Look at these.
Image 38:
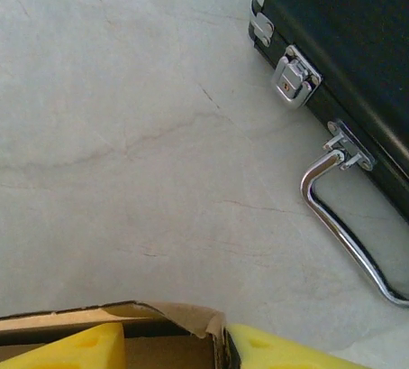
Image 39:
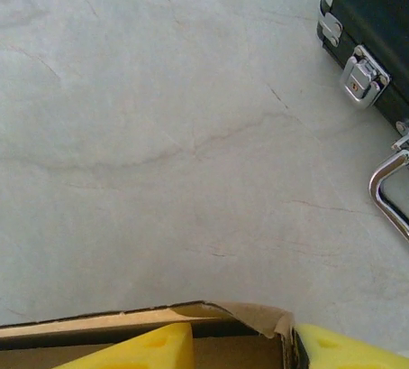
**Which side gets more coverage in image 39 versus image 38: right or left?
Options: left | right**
left

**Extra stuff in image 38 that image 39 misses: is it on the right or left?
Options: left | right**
right

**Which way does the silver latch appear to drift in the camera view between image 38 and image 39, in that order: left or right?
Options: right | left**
right

